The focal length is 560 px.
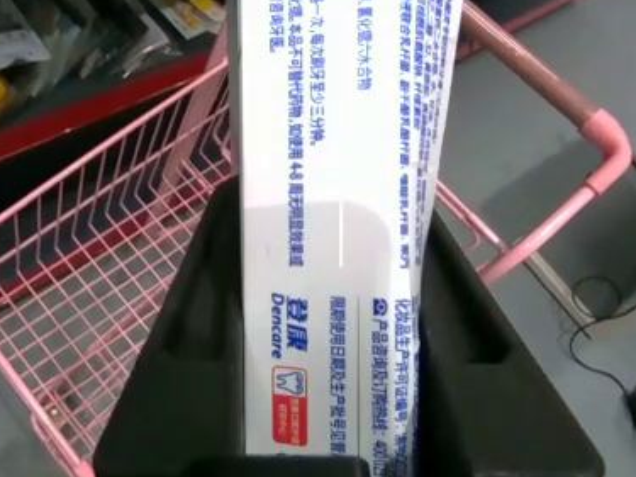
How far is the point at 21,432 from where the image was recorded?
104.4cm

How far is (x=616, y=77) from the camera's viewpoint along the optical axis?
2.21m

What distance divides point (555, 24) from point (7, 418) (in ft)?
7.37

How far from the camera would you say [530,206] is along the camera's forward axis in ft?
5.87

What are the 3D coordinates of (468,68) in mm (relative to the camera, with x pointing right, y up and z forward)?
(504, 579, 1948)

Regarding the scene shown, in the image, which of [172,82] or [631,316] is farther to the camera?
[631,316]

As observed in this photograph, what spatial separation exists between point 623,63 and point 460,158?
0.98 meters

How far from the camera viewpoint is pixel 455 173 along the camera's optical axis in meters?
1.74

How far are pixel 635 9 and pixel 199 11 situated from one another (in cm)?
220.0

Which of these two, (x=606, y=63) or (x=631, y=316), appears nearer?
(x=631, y=316)

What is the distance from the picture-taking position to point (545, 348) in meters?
1.49

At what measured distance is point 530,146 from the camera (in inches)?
74.70

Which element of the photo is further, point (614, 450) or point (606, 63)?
point (606, 63)

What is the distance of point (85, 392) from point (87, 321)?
15.8 centimetres

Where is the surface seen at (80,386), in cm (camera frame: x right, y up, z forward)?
(-47.0, -29.1, 107.0)

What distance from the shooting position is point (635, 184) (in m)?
1.89

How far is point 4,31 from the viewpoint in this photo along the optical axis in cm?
73.4

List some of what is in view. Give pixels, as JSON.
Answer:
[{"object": "pink cart", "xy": [95, 265]}, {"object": "white toothpaste box", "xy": [348, 112]}]
